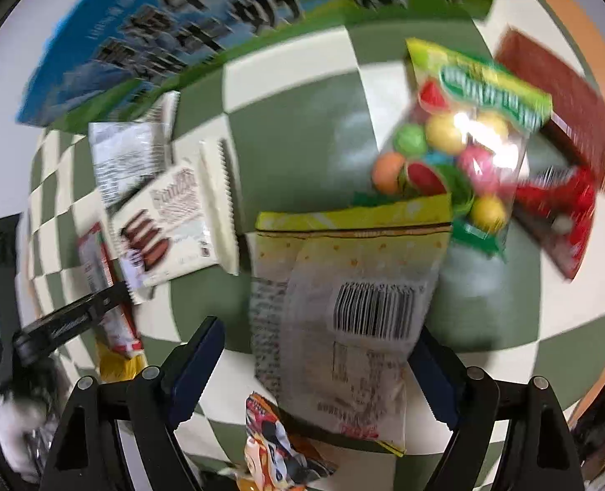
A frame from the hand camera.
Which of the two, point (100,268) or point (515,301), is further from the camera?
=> Point (100,268).
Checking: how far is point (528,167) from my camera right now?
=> 8.3 cm.
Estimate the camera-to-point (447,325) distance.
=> 10.3 cm.
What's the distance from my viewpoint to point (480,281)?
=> 9.8 cm.
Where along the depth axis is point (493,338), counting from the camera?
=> 9.7 cm.
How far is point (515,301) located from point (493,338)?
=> 2.2 cm.
